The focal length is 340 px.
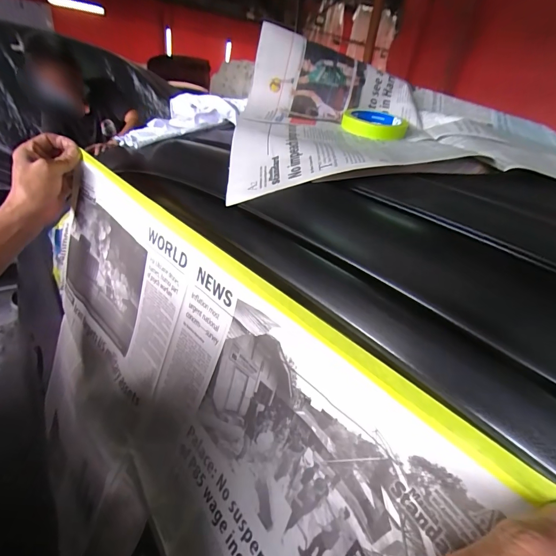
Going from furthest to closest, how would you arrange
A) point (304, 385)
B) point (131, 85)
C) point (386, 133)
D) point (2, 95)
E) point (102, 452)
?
1. point (131, 85)
2. point (2, 95)
3. point (386, 133)
4. point (102, 452)
5. point (304, 385)

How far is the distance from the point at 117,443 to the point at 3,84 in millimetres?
2452

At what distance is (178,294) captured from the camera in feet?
1.212

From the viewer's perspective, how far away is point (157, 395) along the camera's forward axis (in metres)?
0.400

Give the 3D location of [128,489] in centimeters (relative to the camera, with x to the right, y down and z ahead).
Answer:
(-18.2, 25.9, 41.1)

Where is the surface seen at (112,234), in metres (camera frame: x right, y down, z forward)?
(-0.230, -0.060, 0.466)

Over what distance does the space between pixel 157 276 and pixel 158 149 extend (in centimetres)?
27.1

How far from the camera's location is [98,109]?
1606 mm

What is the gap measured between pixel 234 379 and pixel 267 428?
0.054 metres

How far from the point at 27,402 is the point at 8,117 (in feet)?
5.452

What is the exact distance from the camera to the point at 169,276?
0.377 m

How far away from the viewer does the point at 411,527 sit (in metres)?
0.199

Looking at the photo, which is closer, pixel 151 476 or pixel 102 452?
pixel 151 476

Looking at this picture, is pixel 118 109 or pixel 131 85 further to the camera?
pixel 131 85

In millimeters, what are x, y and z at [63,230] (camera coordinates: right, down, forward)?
(-491, -109, 771)

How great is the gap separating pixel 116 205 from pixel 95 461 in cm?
33.7

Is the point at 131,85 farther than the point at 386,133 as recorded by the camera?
Yes

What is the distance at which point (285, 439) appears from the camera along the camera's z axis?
0.282 m

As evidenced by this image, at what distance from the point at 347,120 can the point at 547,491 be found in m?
0.475

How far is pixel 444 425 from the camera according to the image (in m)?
0.197

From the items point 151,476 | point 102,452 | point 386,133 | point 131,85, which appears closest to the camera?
point 151,476

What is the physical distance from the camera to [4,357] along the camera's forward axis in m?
1.750

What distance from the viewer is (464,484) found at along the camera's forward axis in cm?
19.2
